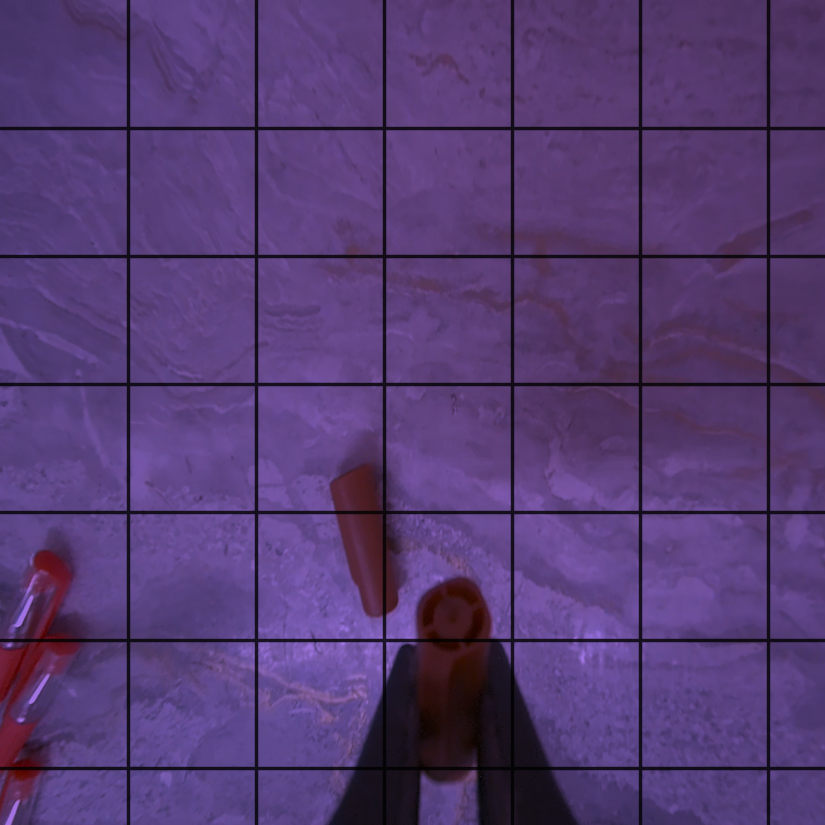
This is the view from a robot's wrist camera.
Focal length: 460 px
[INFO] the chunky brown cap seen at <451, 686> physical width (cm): 1.1
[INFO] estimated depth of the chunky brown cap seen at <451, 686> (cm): 7.2
